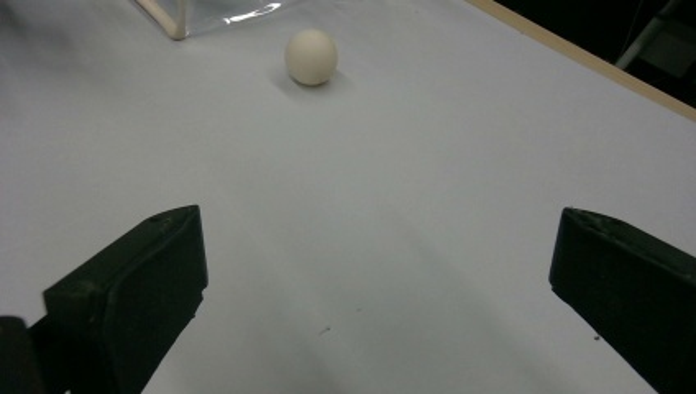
Which has more distance from the camera: the surface at (130, 36) or the surface at (439, 17)? Answer: The surface at (439, 17).
Estimate the real-world distance between the ball at (312, 56) and the surface at (130, 36). Answer: 15.6 centimetres.
Which has the larger depth value, the ball at (312, 56) or the surface at (535, 245)? Answer: The ball at (312, 56).
How far back from the lens is the surface at (673, 368)? Answer: 6.3 centimetres.
What is the distance between the camera and the surface at (557, 151)? Answer: 26.9 centimetres.
Depth difference? the surface at (677, 181) vs. the surface at (105, 220). Answer: 8.5 centimetres.
